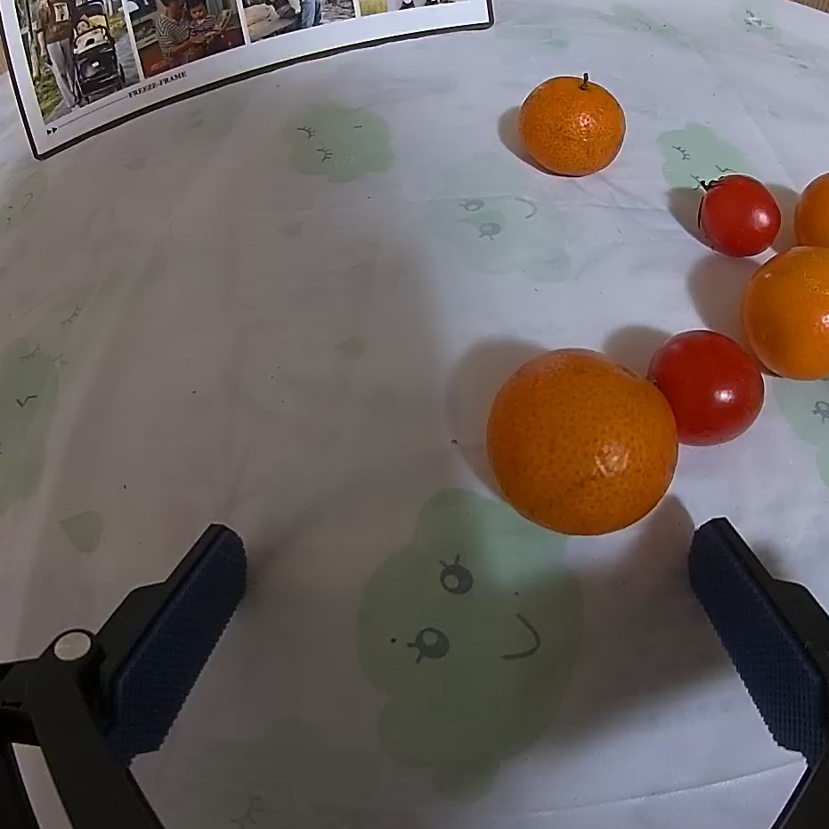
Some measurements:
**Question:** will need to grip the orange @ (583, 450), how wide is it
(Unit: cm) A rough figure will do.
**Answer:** Just about 4 centimetres.

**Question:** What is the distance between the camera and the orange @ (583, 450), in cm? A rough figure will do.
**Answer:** I'd estimate 9 centimetres.

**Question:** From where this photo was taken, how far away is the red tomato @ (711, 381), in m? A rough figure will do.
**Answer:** Close to 0.11 metres.

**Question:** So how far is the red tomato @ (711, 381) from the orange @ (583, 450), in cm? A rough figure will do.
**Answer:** It's about 4 centimetres.

